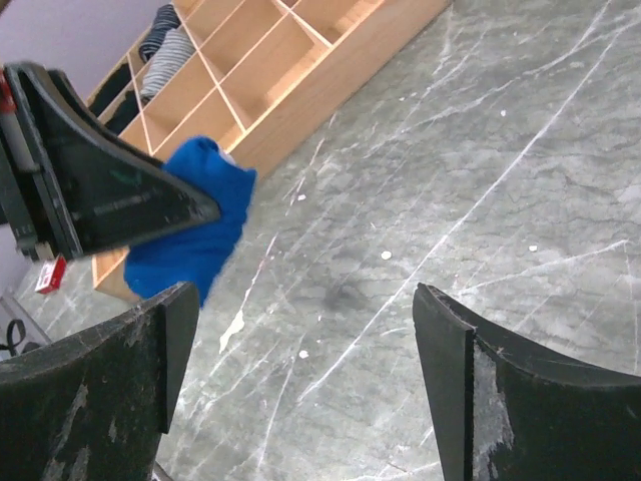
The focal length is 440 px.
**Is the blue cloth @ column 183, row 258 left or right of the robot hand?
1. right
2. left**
2. left

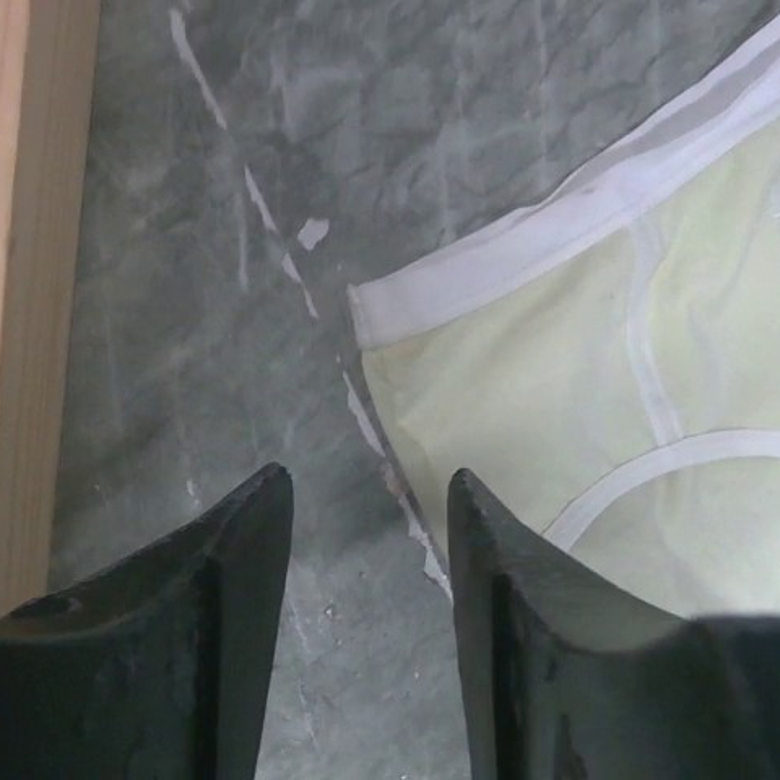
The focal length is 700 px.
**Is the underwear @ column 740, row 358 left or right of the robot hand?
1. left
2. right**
2. right

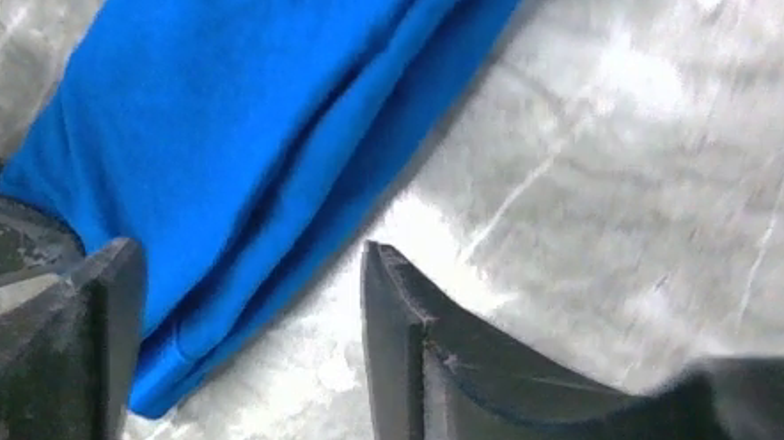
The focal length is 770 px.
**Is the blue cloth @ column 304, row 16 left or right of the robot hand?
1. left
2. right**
2. right

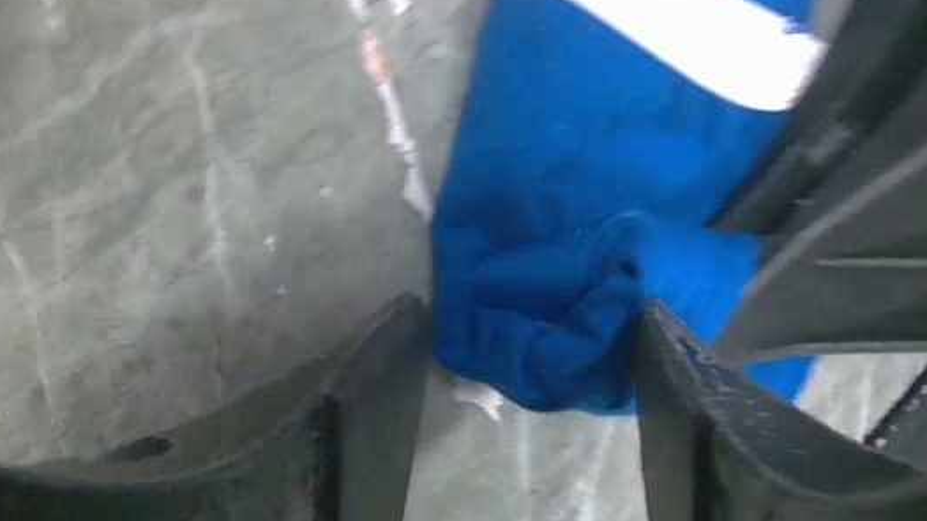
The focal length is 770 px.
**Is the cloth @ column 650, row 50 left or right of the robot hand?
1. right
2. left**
1. right

